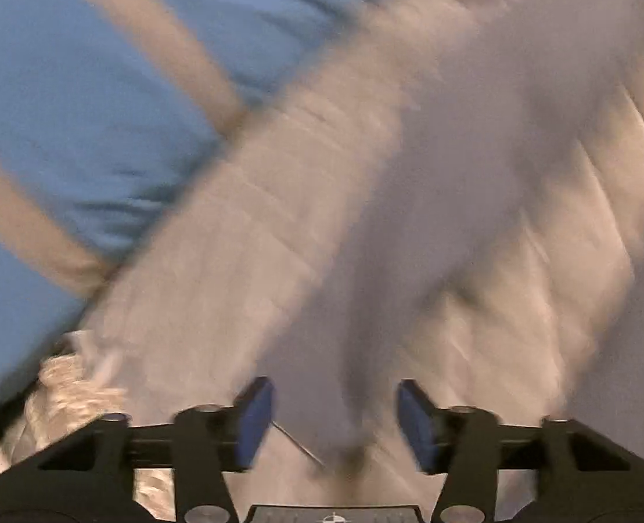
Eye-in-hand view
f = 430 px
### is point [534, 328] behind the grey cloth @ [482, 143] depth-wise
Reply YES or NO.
NO.

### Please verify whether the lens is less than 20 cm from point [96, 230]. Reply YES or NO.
NO.

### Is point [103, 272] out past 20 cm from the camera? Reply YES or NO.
YES.

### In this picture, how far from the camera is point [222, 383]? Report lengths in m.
0.284 m or so.

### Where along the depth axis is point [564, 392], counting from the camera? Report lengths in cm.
Around 16.8 cm.

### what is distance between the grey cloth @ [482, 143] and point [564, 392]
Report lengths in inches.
The distance is about 6.9 in.

